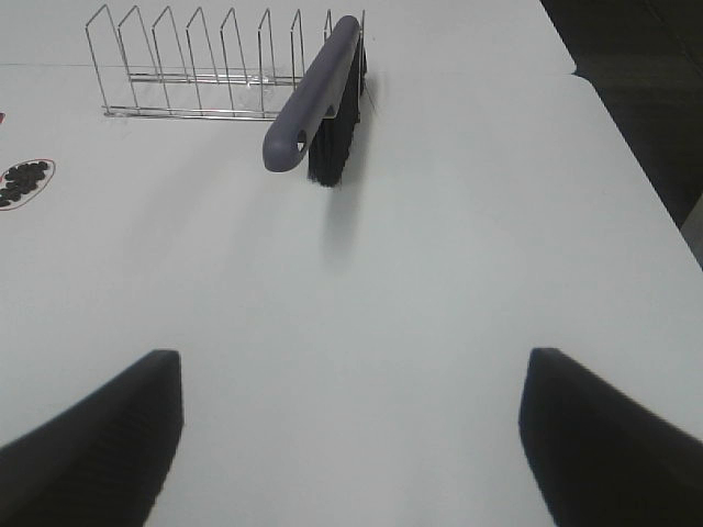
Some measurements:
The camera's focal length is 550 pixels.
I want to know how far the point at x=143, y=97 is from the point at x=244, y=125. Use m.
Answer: 0.138 meters or so.
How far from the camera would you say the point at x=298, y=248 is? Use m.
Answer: Somewhere near 0.490 meters.
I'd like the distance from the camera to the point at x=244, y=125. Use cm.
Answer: That's 62.3 centimeters.
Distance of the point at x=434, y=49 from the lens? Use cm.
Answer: The point at x=434, y=49 sits about 75.4 centimeters away.
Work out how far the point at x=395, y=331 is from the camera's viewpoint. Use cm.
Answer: The camera is 42.9 centimeters from the point at x=395, y=331.
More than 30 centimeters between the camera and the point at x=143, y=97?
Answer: Yes.
